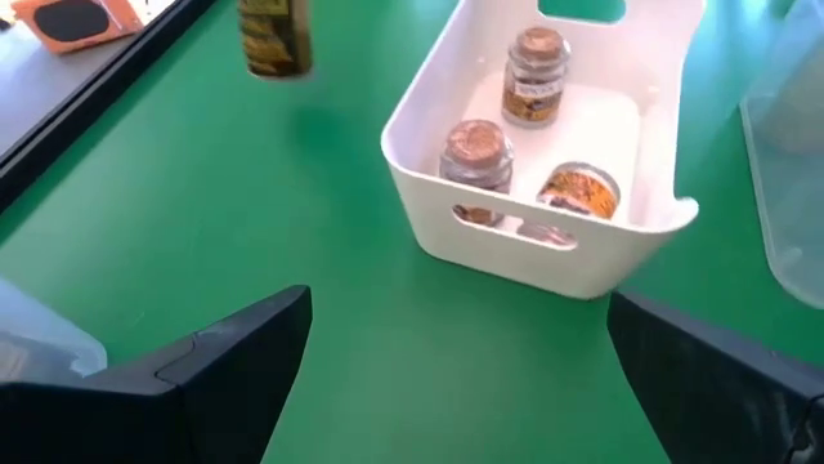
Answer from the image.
Looking down the gripper's axis, how far ahead of the tips is the white rectangular plastic bin near (613,133)? Reply in plain English.
Approx. 20.5 cm.
Please say distance from gripper finger tip until the small spice jar near (538,50). Reply in plain English.
roughly 21.1 cm
Compared with the jaws, is the white rectangular plastic bin near (613,133) on the left or the right? Reply in plain English.
It's right for the white rectangular plastic bin near (613,133).
How big a vertical shift, in the gripper frame, aims the gripper at the white rectangular plastic bin near (613,133)? Reply in plain English.
Nudge it 2.3 cm up.
